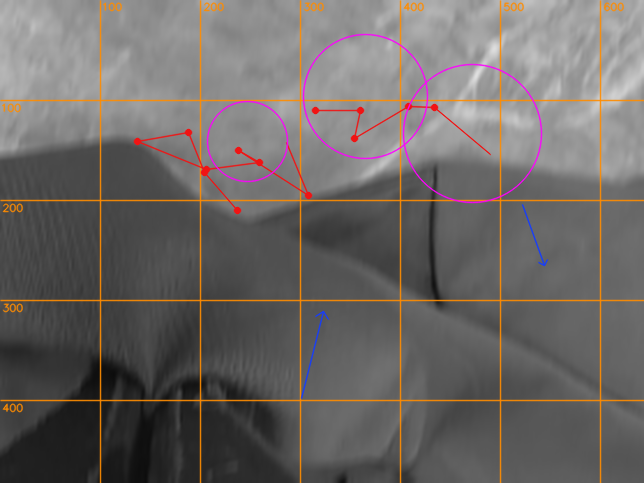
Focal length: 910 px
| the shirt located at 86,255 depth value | 16.4 cm. |
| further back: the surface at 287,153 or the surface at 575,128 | The surface at 575,128. |
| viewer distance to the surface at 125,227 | 16.9 cm. |
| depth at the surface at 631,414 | 30.1 cm. |
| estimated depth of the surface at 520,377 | 28.2 cm. |
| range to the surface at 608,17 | 29.8 cm. |
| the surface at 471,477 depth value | 28.1 cm. |
